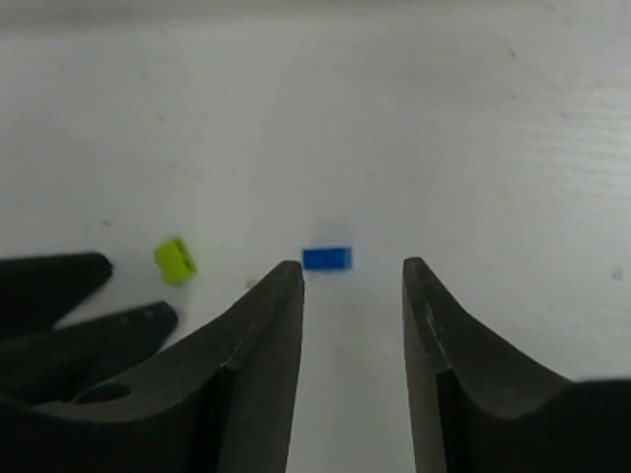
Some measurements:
Which is closer: the spot at (229,451), the spot at (115,265)?

spot at (229,451)

Camera distance of the spot at (382,245)? Measure in millimeters. Digits only.

223

what is distance of the spot at (365,14) to the camera
Measure in millimeters. Digits only.

229

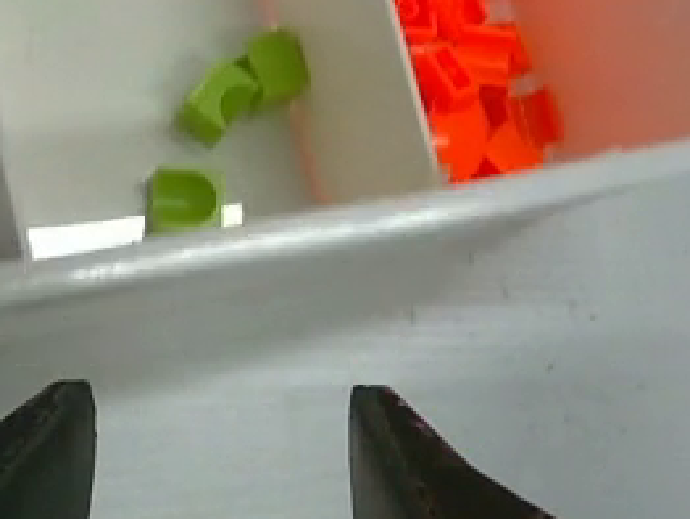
Which is closer: the spot at (69,488), the spot at (269,330)?

spot at (69,488)

Camera distance of the spot at (557,293)? Measure in millimeters. Digits only.

304

what is distance of the spot at (443,259) to the camera
Measure in millimeters. Digits only.

293

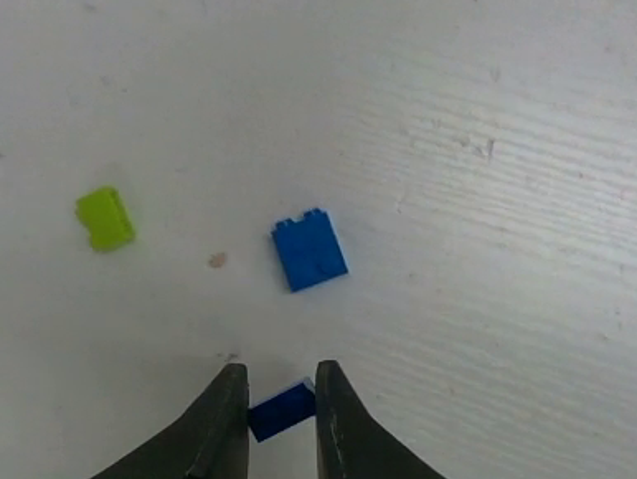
Camera distance of the spot at (238,0)? Measure in millimeters. Digits only.

183

what is distance of the spot at (32,157) to the camera
Measure in millimeters. Digits only.

184

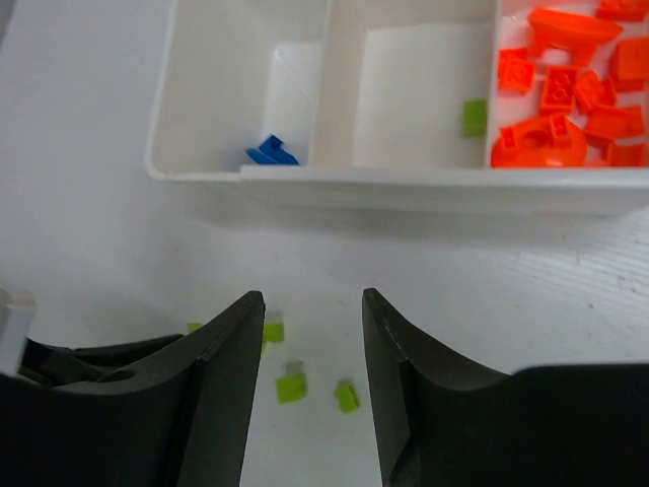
Camera distance of the spot at (58,93)? Measure in millimeters. Digits only.

394

what is distance of the spot at (632,310) to the camera
Measure in millimeters. Digits only.

204

